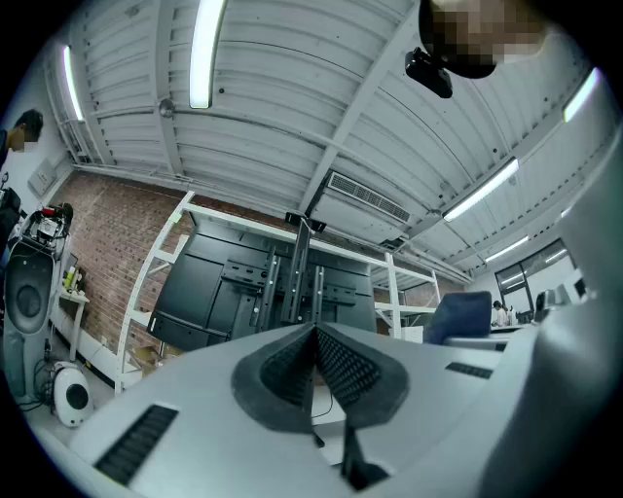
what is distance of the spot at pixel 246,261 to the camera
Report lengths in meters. 0.65 meters.
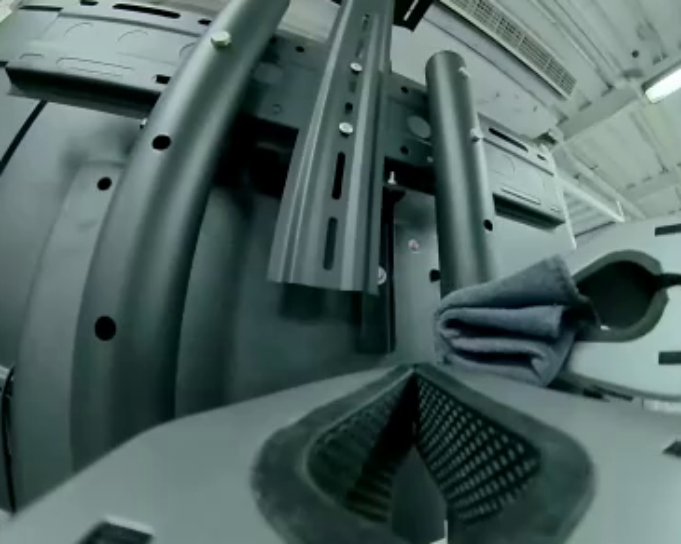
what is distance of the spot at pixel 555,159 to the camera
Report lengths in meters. 1.66 meters.
